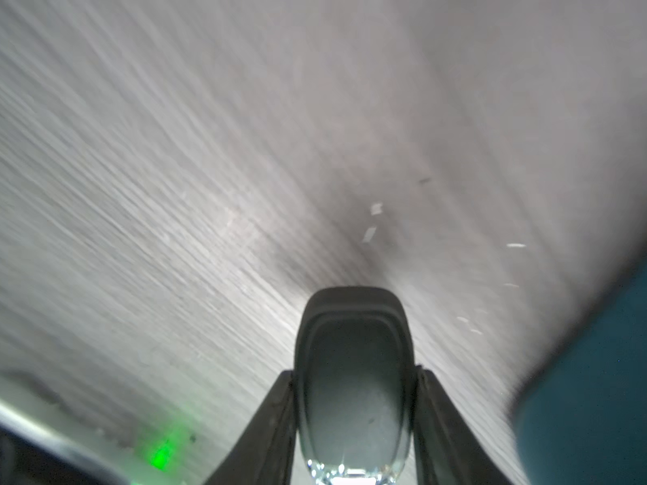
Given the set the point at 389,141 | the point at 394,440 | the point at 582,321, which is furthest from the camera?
the point at 582,321

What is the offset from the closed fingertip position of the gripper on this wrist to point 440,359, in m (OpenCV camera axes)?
(0.052, 0.009, 0.041)

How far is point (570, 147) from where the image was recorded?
0.104 meters

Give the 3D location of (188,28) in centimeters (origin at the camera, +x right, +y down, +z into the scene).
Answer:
(-4.6, -7.0, 9.7)

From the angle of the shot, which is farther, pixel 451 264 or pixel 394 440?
pixel 451 264

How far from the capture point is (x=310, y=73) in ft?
0.327

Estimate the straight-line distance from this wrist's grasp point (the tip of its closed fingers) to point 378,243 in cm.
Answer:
5.5

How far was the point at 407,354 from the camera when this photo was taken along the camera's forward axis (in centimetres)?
8.1

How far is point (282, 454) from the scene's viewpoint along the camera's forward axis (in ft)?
0.282

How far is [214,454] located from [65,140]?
155 millimetres

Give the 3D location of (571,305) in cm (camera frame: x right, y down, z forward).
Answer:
(12.7, 3.0, 12.7)

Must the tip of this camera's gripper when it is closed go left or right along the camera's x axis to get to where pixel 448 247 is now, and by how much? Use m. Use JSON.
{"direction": "right", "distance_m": 0.048}

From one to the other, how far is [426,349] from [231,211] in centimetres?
11.2

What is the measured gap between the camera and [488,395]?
0.144 metres

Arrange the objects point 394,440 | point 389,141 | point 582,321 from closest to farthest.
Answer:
1. point 394,440
2. point 389,141
3. point 582,321

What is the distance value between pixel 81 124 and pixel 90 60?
2.1cm

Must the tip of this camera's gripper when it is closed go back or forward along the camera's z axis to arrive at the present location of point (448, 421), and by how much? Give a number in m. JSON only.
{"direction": "back", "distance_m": 0.029}

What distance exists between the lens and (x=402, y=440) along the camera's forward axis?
8.3 centimetres

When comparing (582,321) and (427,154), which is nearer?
(427,154)

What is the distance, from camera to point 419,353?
0.447 feet

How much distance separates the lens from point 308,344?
8.4 centimetres

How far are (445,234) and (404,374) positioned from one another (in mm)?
62

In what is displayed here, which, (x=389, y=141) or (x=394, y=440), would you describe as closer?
(x=394, y=440)

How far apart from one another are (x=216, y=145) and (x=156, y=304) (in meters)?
0.072

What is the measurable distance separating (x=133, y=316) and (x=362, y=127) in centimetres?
12.7

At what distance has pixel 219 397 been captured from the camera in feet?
0.475

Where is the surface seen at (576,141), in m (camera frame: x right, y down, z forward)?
(0.107, -0.040, 0.103)
